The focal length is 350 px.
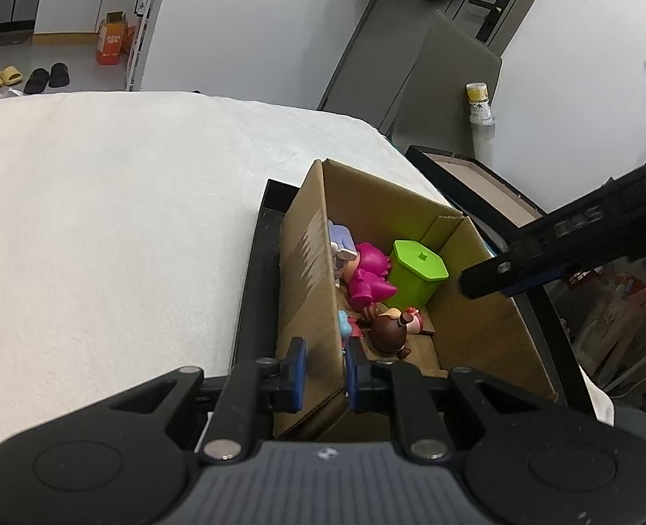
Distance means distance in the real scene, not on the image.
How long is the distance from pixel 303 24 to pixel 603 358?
1649mm

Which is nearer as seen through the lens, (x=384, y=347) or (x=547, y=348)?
(x=384, y=347)

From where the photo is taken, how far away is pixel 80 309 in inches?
8.09

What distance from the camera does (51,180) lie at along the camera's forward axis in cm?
27.3

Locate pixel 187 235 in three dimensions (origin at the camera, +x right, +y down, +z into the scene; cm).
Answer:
(-12.2, -2.4, 30.1)

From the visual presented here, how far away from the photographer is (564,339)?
383mm

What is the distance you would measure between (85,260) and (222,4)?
53.70 inches

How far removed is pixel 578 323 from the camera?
73.2 centimetres

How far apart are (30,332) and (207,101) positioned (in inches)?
18.42

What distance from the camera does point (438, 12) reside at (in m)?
0.70

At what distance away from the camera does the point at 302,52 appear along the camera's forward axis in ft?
4.70

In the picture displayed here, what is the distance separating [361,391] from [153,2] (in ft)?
5.25

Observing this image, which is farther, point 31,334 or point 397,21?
point 397,21

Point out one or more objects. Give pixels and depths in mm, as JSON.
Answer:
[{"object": "orange carton", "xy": [113, 38], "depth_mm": 1425}, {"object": "door handle", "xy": [488, 16], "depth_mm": 905}, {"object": "yellow label", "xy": [477, 93], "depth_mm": 863}]

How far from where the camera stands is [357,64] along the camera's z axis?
146.6 centimetres

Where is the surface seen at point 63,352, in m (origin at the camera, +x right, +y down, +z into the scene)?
(-0.168, 0.058, 0.178)

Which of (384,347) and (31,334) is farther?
(384,347)

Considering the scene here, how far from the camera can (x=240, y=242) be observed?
32.3cm
